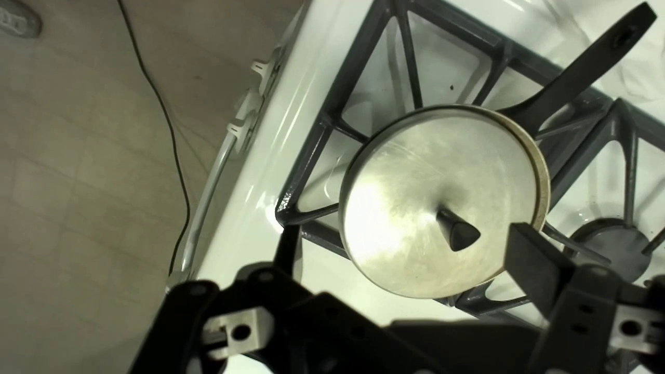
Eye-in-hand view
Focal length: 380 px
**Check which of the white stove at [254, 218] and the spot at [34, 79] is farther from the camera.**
Looks like the spot at [34, 79].

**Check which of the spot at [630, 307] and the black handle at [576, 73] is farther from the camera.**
Looks like the black handle at [576, 73].

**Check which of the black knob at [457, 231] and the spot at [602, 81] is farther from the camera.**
Looks like the spot at [602, 81].

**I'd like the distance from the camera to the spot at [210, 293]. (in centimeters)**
The camera is 10.5 cm from the spot at [210, 293].

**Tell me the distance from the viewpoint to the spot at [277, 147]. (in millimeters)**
379 mm, roughly.

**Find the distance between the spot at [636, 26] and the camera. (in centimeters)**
25.7 cm.

